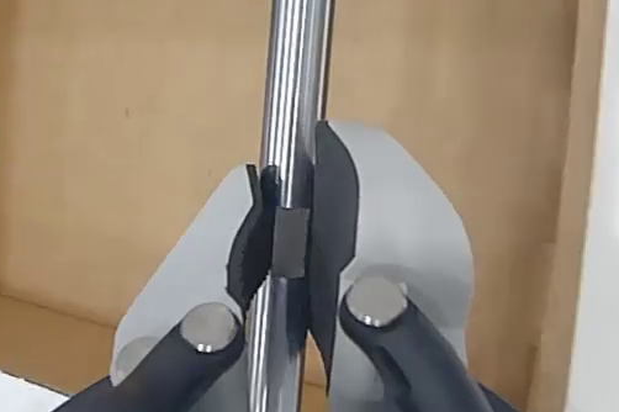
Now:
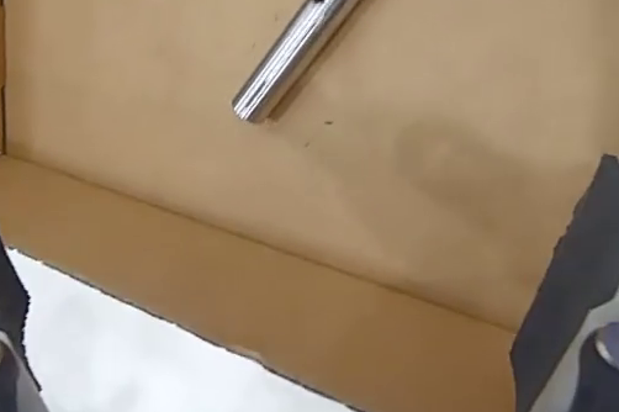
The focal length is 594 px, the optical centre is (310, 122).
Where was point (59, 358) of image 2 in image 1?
out of view
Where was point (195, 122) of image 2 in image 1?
[145, 259]
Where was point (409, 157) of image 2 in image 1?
hidden
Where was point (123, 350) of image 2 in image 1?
out of view
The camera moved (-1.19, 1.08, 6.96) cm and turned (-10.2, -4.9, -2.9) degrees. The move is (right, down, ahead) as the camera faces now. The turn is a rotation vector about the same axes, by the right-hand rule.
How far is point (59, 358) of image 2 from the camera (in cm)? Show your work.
In image 1: out of view, so can't triangulate
Depth by eye: about 31.4 cm
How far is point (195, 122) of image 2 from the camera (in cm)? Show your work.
In image 1: (145, 259)
Lens distortion: small
Without the rotation = (145, 259) rotated by (10.2, 4.9, 2.9) degrees = (198, 142)
Disparity in y = 142 - 122 = 20 px
Pixels from centre = 142 - 122 = 20 px
Depth = (focal length * move down - pixels from centre * move ahead) / disparity = (594 * 1.08 - 20 * 6.96) / 20 = (641.52 - 139.2) / 20 = 502.32 / 20 = 25.1 cm
